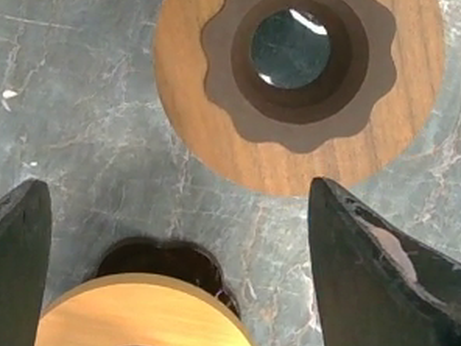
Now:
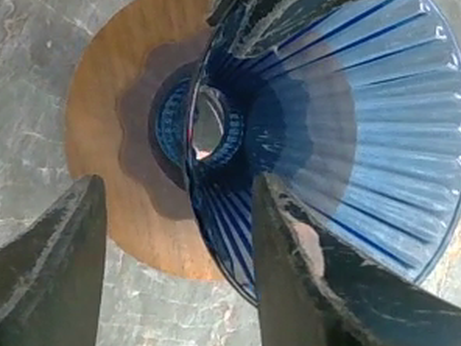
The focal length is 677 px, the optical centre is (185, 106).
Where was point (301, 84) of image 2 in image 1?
moved
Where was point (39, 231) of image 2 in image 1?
on the gripper
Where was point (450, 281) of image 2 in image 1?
out of view
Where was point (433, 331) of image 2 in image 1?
on the gripper
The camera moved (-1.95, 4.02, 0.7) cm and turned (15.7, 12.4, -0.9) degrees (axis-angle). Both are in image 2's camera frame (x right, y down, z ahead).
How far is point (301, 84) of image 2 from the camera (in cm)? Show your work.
Match in image 1: it moved, so can't triangulate
Depth by eye ≈ 21.2 cm
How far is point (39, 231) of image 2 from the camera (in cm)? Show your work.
Match in image 1: it moves with the camera, so can't triangulate
Depth by eye ≈ 10.8 cm
